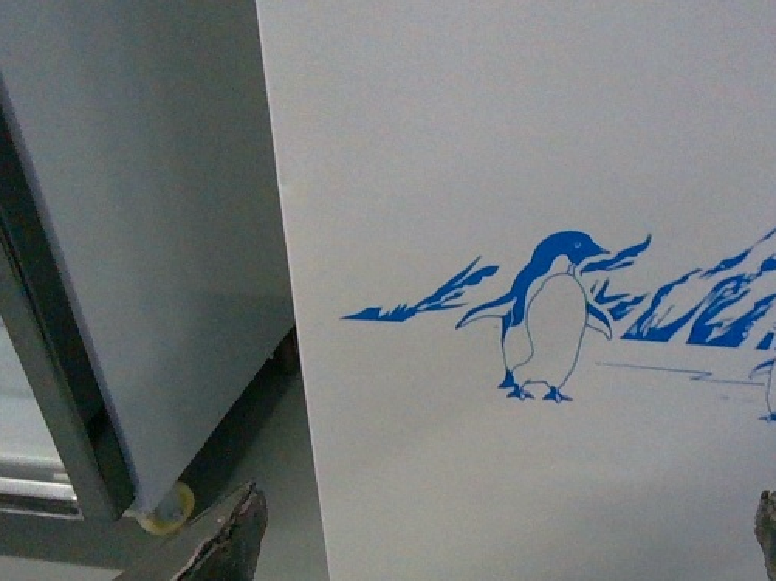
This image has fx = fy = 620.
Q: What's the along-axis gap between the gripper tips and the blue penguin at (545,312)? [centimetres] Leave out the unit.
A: 26.6
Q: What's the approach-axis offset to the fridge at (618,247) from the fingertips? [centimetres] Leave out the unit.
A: 25.8
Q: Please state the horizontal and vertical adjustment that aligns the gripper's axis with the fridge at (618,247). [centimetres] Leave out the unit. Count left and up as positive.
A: [-8.3, -3.9]
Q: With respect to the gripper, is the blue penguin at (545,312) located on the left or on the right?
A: right
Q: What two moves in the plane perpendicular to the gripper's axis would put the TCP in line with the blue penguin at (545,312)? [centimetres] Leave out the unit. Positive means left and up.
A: [-4.6, -8.2]
